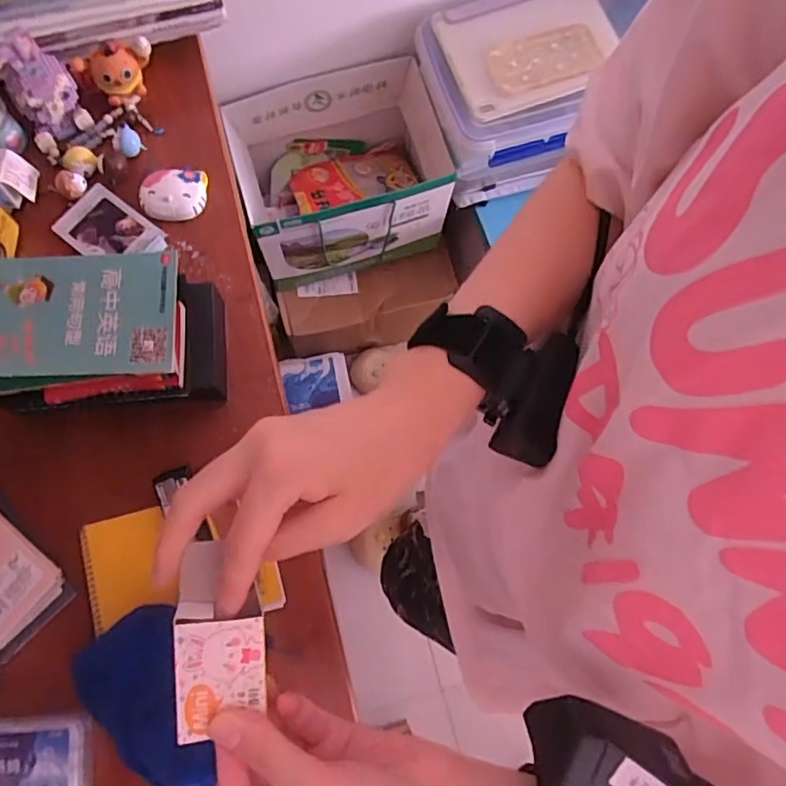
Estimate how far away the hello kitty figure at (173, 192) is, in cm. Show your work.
Opposite edges: (138, 196), (207, 196)
Physical size: about 6.8 cm
Size in the image = 207 - 138 = 69 px
Focal length: about 570 px
Depth = focal length * physical size / size in the image = 570 * 6.8 / 69 = 56.2 cm
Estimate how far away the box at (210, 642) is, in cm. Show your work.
Opposite edges: (201, 540), (207, 742)
Physical size: about 8.8 cm
Size in the image = sqrt((207 - 201)^2 + (742 - 540)^2) = 202 px
Depth = focal length * physical size / size in the image = 570 * 8.8 / 202 = 24.8 cm
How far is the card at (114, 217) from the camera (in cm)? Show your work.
Opposite edges: (85, 193), (162, 251)
Physical size: about 9.3 cm
Size in the image = sqrt((162 - 85)^2 + (251 - 193)^2) = 96 px
Depth = focal length * physical size / size in the image = 570 * 9.3 / 96 = 55.2 cm
